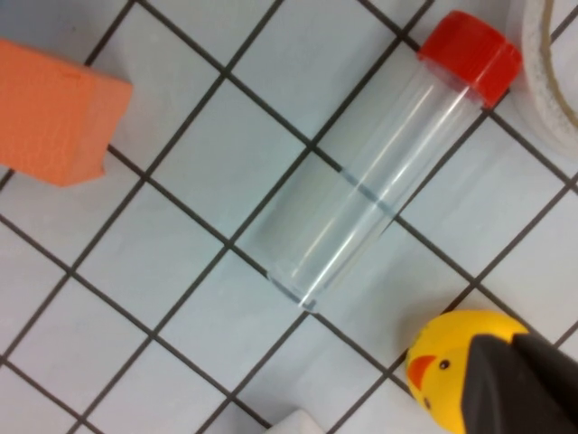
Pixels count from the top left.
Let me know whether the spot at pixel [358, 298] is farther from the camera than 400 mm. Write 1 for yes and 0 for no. 0
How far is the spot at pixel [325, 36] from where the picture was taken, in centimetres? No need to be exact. 19 cm.
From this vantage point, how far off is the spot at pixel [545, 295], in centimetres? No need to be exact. Its depth is about 20 cm.
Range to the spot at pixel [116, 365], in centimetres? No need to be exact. 21 cm, roughly.
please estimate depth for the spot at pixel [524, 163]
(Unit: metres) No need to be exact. About 0.19 m from the camera.
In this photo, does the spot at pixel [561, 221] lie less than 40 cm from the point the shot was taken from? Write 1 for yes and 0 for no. 1
